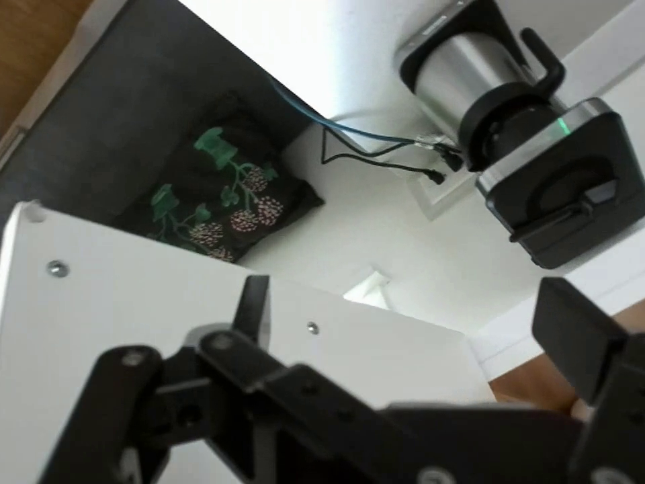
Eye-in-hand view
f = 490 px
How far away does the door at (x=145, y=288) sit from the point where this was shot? 256 mm
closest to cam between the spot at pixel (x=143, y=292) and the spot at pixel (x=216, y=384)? the spot at pixel (x=216, y=384)
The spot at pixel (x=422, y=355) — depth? 403 mm
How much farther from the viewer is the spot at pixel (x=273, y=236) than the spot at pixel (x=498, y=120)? 618 mm
